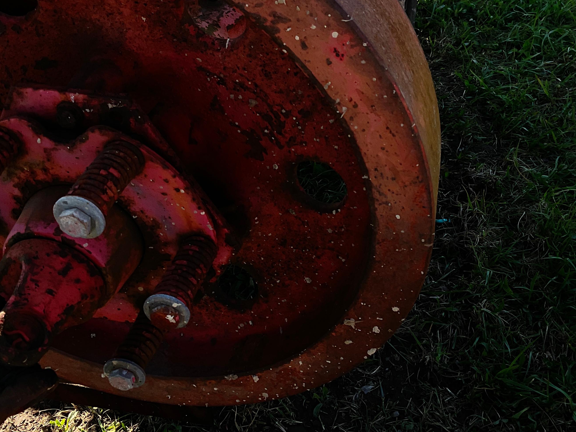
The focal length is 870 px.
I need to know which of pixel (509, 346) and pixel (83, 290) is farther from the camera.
Pixel (509, 346)
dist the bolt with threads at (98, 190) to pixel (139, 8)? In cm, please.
About 16.7 cm
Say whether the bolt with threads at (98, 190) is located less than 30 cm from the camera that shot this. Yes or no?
No
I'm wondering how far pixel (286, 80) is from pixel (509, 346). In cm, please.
About 50.2 cm
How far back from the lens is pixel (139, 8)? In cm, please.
About 73.2 cm
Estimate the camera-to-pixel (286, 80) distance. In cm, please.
About 73.2 cm
